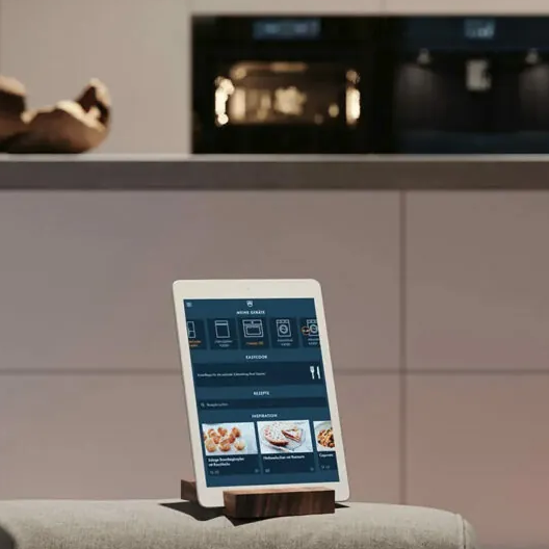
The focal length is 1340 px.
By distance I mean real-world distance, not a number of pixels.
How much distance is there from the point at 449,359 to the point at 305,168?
557 mm

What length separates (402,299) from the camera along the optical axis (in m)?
3.10

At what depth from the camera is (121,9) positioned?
5074mm

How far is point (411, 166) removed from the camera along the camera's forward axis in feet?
9.98

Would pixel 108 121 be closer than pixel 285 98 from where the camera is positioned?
Yes

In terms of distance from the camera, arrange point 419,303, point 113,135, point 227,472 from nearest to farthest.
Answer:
point 227,472, point 419,303, point 113,135

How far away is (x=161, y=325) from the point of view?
10.2 ft

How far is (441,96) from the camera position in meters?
5.08

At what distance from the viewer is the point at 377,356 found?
10.2 feet

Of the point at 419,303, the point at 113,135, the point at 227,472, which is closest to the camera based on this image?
the point at 227,472

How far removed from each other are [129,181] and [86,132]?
0.72 ft

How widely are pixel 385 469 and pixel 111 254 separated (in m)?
0.81

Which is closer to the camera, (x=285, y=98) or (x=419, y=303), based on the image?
(x=419, y=303)

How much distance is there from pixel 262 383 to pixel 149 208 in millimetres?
1787

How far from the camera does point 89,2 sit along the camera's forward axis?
508 cm

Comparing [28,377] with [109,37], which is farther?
[109,37]

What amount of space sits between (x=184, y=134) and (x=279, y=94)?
39cm

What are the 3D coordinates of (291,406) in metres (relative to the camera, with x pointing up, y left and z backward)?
(-0.13, -0.02, -1.35)

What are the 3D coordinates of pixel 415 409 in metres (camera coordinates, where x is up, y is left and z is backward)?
(-0.31, -0.33, -3.12)

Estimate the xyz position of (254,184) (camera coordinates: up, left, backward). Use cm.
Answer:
(20, 5, -306)

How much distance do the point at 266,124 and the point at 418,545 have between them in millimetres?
4056

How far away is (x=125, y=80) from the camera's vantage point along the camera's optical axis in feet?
16.7

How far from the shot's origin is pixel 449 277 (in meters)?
3.11
